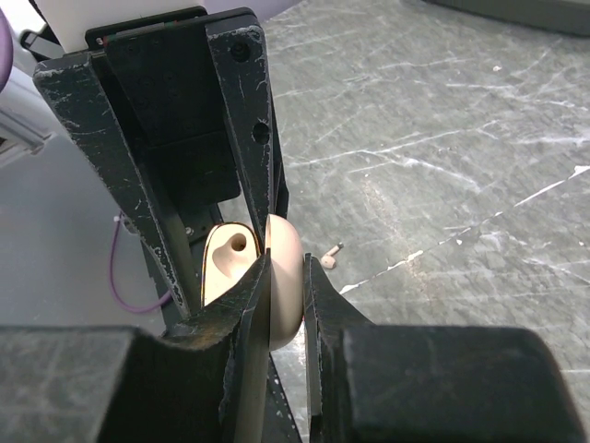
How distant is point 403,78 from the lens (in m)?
0.53

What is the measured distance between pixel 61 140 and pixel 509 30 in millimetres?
781

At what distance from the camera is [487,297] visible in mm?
388

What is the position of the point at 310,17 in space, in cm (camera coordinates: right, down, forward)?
(1.5, -35.4, 63.1)

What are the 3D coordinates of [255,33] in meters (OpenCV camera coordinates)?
(-0.017, -0.070, 0.136)

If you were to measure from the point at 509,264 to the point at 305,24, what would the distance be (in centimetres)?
50.3

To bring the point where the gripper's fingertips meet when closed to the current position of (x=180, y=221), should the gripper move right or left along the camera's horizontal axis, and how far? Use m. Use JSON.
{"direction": "left", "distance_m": 0.056}

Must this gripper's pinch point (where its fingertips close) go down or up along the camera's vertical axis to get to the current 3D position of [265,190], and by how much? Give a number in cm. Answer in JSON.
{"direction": "up", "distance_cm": 3.1}

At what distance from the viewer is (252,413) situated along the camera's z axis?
0.08 meters

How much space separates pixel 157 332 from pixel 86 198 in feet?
0.93

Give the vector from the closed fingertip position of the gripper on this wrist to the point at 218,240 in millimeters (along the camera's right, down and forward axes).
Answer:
(-31, -9, 7)

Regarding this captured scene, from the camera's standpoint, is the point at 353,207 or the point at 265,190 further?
the point at 353,207

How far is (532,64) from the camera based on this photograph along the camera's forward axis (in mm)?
480

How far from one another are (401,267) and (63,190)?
582 millimetres

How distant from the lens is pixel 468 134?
1.530 feet

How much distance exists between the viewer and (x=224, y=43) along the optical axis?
136mm

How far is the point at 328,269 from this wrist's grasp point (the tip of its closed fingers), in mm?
303

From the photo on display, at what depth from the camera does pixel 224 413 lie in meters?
0.07

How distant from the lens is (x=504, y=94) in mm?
474

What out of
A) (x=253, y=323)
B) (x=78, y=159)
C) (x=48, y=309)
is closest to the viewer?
(x=253, y=323)

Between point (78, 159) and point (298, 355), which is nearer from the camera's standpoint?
point (298, 355)

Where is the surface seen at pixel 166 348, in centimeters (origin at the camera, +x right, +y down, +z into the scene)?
(-1.6, 1.5, 4.1)

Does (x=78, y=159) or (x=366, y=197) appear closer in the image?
(x=366, y=197)

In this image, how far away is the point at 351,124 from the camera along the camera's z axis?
20.51 inches

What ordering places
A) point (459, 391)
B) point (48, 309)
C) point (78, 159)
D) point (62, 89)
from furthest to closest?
point (78, 159)
point (48, 309)
point (62, 89)
point (459, 391)

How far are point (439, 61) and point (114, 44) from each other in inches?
19.64
